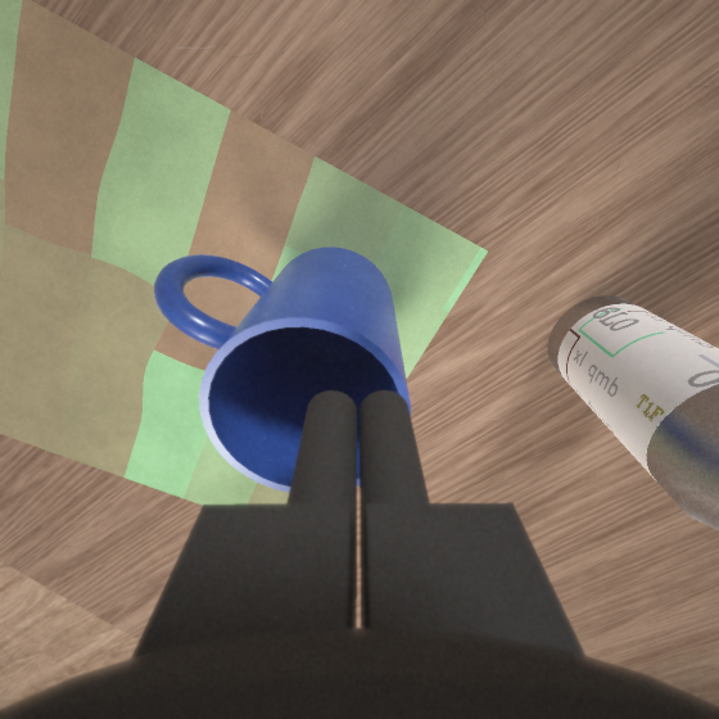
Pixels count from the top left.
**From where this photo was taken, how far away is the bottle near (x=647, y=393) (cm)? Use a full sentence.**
In this image, the depth of the bottle near (x=647, y=393) is roughly 15.7 centimetres.

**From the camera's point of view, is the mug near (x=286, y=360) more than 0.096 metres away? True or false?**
true

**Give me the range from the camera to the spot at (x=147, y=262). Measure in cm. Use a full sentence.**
Relative to the camera, the spot at (x=147, y=262) sits at a depth of 22.2 centimetres.

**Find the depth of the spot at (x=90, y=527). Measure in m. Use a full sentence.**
The spot at (x=90, y=527) appears at a camera distance of 0.319 metres.

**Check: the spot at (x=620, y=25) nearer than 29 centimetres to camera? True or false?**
true

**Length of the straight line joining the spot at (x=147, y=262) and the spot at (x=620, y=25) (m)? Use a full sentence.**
The segment joining the spot at (x=147, y=262) and the spot at (x=620, y=25) has a length of 0.254 metres.

